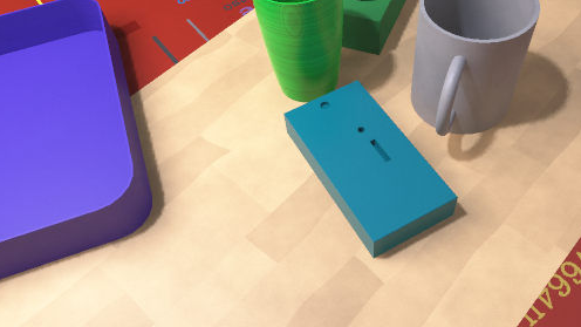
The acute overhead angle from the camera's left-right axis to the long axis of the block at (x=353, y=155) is 63 degrees.
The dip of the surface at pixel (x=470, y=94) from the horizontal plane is 90 degrees.
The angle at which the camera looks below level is 53 degrees.
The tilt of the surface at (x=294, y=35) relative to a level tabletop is 88 degrees.
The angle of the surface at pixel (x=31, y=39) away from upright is 1 degree.
